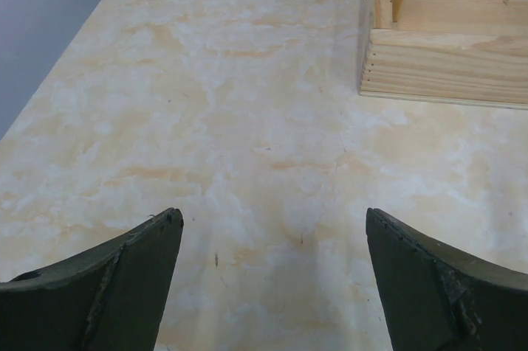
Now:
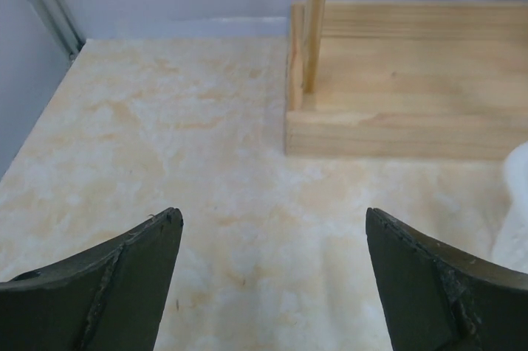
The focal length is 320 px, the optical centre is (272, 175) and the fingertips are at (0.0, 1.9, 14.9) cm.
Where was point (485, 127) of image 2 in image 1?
out of view
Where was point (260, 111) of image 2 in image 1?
[328, 41]
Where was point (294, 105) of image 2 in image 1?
[380, 22]
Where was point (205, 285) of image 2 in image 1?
[252, 240]
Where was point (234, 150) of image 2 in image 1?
[294, 83]
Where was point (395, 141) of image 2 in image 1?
[515, 78]
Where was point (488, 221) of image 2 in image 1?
out of view
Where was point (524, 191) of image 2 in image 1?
out of view
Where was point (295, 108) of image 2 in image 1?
[382, 26]
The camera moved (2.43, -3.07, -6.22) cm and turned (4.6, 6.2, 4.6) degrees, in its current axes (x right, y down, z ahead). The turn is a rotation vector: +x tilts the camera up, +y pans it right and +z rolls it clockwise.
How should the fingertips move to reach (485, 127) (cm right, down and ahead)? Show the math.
In image 1: out of view, so can't triangulate
Depth by eye ≈ 29.3 cm
Right of the camera ≈ 19.7 cm
Down from the camera ≈ -4.5 cm
Offset = (right, down, depth) − fingertips = (19.7, -4.5, 29.3) − (0.0, 1.9, 14.9) = (19.7, -6.4, 14.4) cm
Would closing now pinch that exact spot? no
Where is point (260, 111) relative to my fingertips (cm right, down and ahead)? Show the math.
In image 1: (328, 41)
Lens distortion: small
Without the rotation = (328, 41) rotated by (-4.6, -6.2, -4.6) degrees = (282, 69)
Disparity in y = 69 − 111 = -42 px
Pixels from centre = 69 − 175 = -106 px
Depth = (focal length × move down − pixels from centre × move ahead) ÷ disparity = (320 × (-3.07) − (-106) × (-6.22)) ÷ (-42) = (-982.4 − 659.32) ÷ (-42) = -1641.72 ÷ (-42) = 39.1 cm
Right of the camera = (x − centre x) × depth ÷ focal length = (260 − 272) × 39.1 ÷ 320 = -1.5 cm
Down from the camera = (y − centre y) × depth ÷ focal length = (111 − 175) × 39.1 ÷ 320 = -7.8 cm
Offset = (right, down, depth) − fingertips = (-1.5, -7.8, 39.1) − (0.0, 1.9, 14.9) = (-1.5, -9.7, 24.2) cm
Would closing now pinch that exact spot? no
